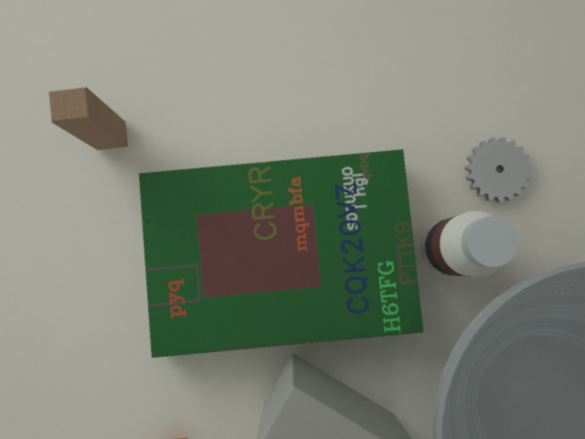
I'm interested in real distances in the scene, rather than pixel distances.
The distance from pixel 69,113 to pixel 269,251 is 15.8cm.
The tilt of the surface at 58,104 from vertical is 90°.
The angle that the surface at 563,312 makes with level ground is 51°.
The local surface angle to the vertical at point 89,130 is 0°.
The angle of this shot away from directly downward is 5°.
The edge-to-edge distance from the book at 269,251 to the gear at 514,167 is 5.2cm.
